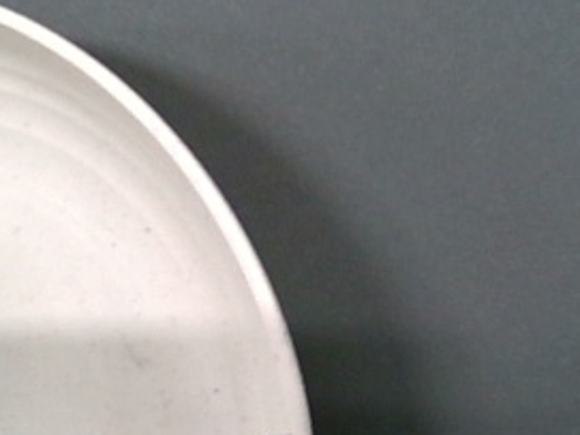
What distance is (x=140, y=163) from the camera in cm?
16.8

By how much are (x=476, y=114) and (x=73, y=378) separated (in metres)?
0.104

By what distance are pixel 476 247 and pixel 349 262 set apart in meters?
0.027

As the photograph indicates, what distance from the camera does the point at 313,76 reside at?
175 millimetres

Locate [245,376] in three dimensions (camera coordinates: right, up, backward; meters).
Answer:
(-0.009, -0.032, -0.169)

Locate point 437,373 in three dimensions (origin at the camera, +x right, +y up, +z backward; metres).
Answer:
(0.032, -0.033, -0.176)

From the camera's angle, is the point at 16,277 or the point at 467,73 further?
the point at 16,277

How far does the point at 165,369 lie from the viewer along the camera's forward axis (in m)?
0.178

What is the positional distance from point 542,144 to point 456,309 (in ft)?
0.127

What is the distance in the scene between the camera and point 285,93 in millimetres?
177

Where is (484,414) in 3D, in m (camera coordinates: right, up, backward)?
(0.042, -0.042, -0.175)

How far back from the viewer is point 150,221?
0.570ft

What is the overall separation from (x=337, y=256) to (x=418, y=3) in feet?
0.182

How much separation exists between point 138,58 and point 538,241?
94 mm

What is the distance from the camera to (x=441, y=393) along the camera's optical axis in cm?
17.6

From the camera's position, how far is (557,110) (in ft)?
0.535

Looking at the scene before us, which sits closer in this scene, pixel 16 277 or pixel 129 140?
pixel 129 140

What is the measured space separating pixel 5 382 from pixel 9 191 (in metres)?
0.044

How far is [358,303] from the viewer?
0.178m

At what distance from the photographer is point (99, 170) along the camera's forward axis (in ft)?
0.572
